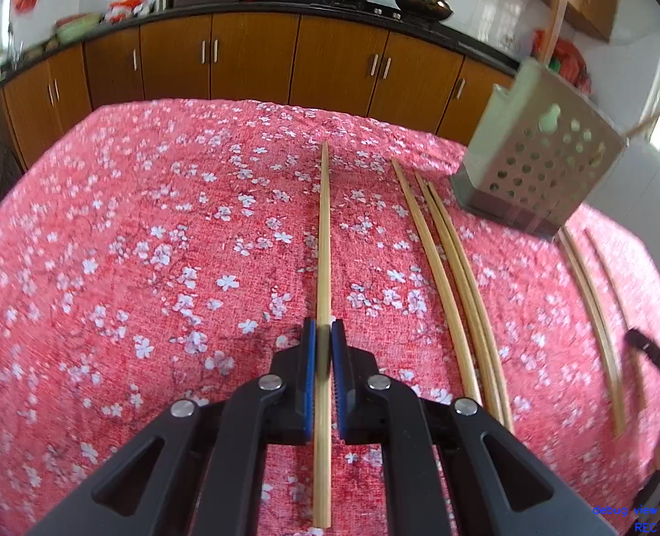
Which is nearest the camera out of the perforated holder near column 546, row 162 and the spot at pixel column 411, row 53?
The perforated holder near column 546, row 162
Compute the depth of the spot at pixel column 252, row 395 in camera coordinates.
About 0.072m
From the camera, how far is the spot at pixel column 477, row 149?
About 0.203m
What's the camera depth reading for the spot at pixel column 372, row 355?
About 0.097m
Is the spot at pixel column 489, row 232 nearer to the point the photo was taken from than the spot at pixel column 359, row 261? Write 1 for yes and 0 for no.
0
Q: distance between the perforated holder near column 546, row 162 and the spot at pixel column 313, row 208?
About 0.195m
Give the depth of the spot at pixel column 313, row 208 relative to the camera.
About 0.184m
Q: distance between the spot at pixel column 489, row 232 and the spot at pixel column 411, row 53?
About 1.185m
